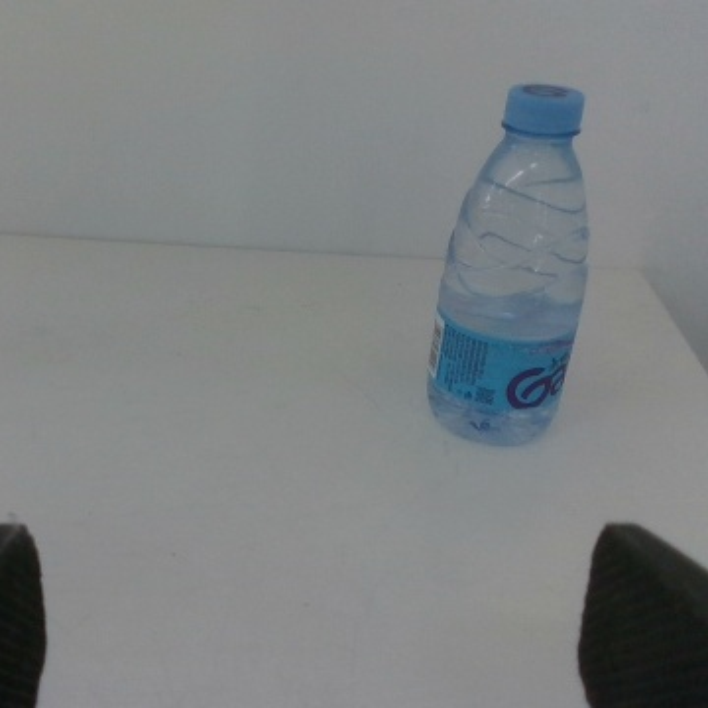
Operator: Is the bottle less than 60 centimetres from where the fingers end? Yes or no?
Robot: Yes
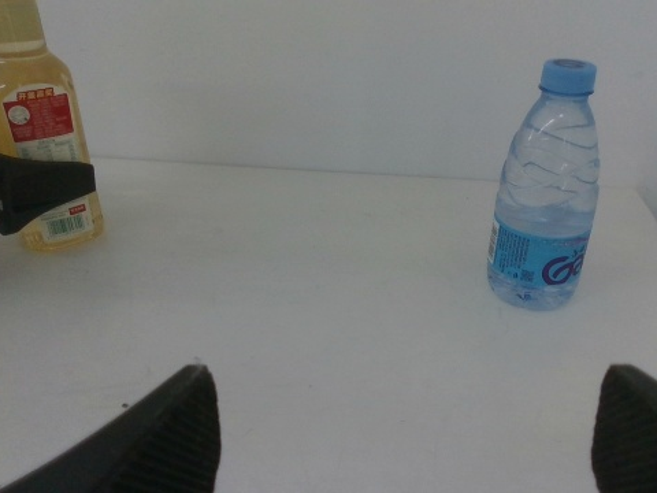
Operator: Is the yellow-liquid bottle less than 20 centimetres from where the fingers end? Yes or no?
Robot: No
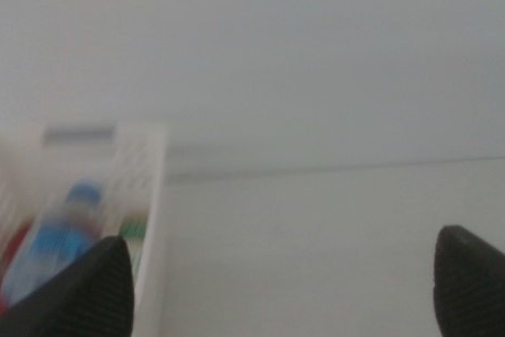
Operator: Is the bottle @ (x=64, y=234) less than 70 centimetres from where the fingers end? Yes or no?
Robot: Yes
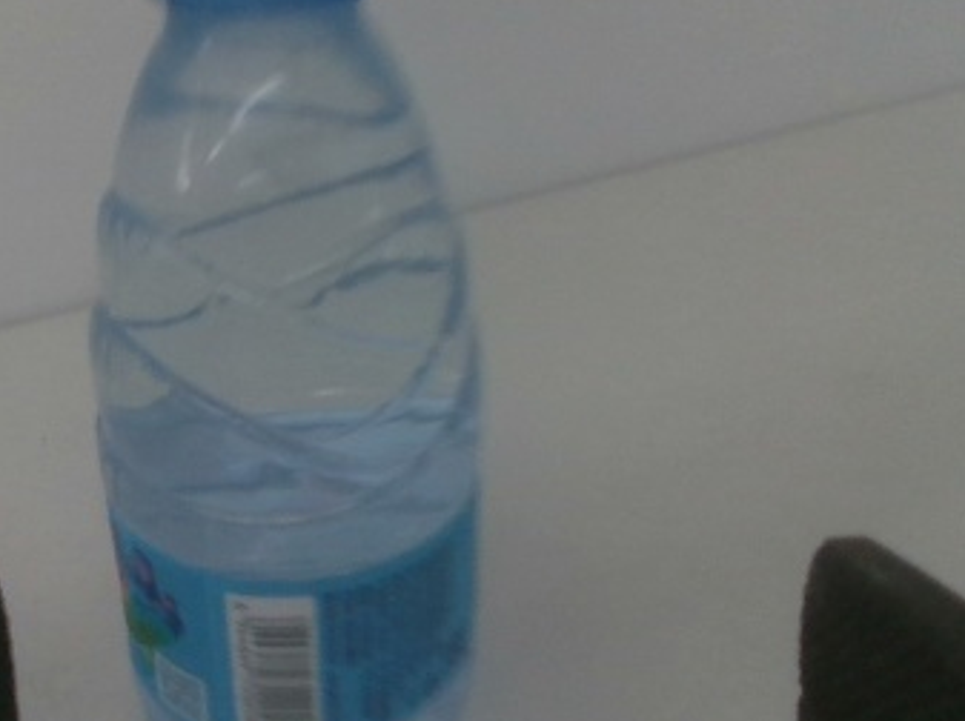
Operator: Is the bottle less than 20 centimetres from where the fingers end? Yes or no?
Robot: Yes
